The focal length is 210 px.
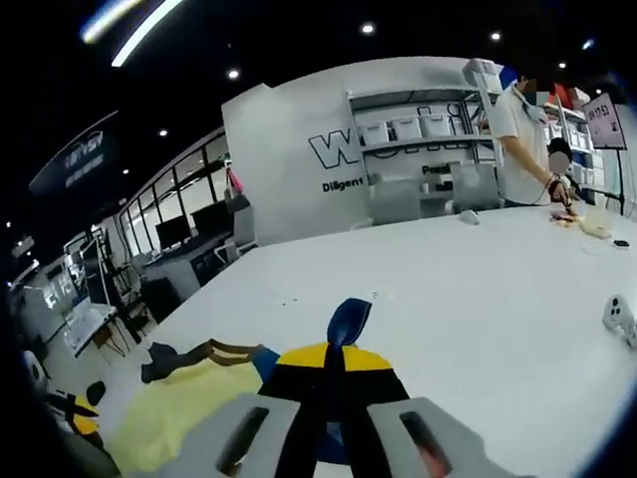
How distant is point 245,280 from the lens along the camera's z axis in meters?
0.731

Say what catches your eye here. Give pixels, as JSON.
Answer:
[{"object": "yellow garment", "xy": [179, 408]}]

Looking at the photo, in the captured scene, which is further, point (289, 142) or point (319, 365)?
point (289, 142)

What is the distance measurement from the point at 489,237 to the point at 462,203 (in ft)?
4.405

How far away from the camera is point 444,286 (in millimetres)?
418

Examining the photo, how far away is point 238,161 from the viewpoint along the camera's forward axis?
2.503 m

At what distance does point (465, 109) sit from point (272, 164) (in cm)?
270.0

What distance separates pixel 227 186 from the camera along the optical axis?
7.865 feet

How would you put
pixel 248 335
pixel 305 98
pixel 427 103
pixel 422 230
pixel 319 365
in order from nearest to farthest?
1. pixel 319 365
2. pixel 248 335
3. pixel 422 230
4. pixel 427 103
5. pixel 305 98

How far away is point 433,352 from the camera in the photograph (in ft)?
0.881

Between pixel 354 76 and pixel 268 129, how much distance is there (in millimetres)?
1350

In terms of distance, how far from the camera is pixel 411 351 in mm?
286

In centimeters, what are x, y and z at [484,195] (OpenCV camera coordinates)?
(151.0, -53.2, 161.6)

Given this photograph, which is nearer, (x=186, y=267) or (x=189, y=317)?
(x=189, y=317)

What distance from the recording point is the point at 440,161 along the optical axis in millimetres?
2211

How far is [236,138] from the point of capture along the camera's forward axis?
94.41 inches

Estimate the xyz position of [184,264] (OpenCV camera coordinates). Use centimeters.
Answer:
(-153.7, 15.3, 183.0)

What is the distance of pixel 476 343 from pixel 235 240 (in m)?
2.376
